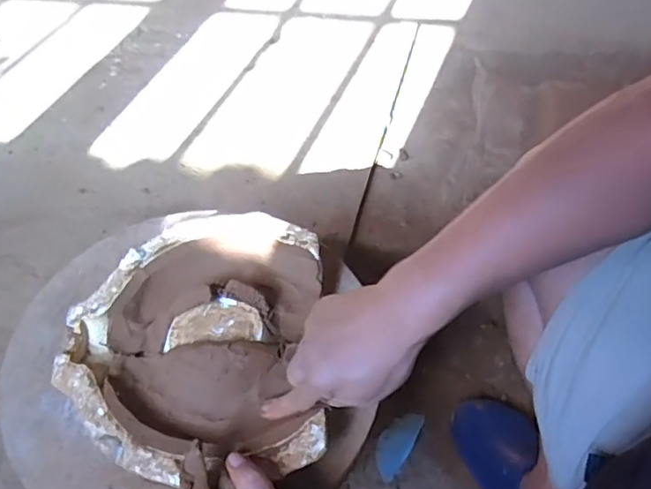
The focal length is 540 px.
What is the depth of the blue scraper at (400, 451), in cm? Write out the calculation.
Opposite edges: (418, 414), (383, 482)
Real span ≈ 11.7 cm
Span in pixels = √((418 − 383)² + (482 − 414)²) = 76 px
Distance = focal length × real span ÷ span in pixels = 540 × 11.7 ÷ 76 = 83.1 cm
